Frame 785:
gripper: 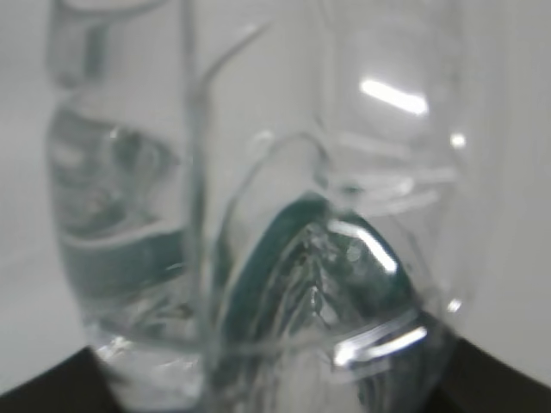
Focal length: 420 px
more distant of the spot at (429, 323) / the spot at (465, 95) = the spot at (465, 95)
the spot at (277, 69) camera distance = 33.6 cm
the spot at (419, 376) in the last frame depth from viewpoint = 7.2 cm
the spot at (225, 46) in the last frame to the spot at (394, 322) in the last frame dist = 29.4 cm
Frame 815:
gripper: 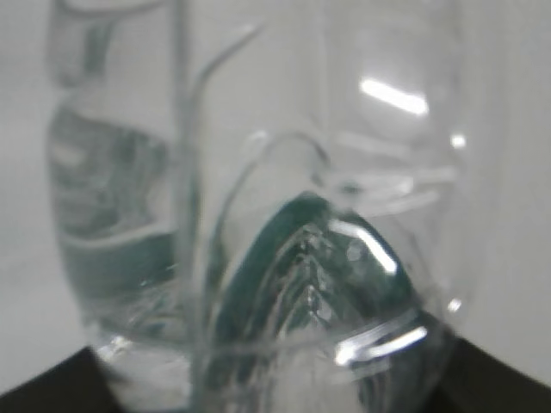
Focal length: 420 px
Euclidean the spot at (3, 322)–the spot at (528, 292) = 39.4 cm
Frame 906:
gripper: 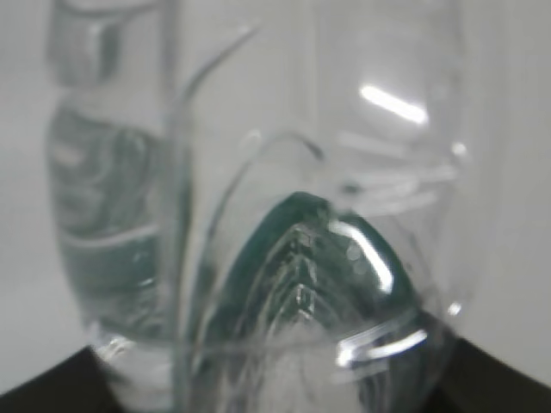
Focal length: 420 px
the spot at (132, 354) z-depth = 8.0 cm
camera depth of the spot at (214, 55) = 33.8 cm
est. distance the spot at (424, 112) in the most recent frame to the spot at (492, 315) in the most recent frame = 17.2 cm
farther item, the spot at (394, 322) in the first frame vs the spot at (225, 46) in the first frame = the spot at (225, 46) in the first frame
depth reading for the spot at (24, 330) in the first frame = 32.4 cm
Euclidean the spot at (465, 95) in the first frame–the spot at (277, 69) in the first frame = 15.2 cm
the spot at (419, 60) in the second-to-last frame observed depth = 33.9 cm
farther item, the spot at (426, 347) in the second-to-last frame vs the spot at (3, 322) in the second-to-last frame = the spot at (3, 322) in the second-to-last frame
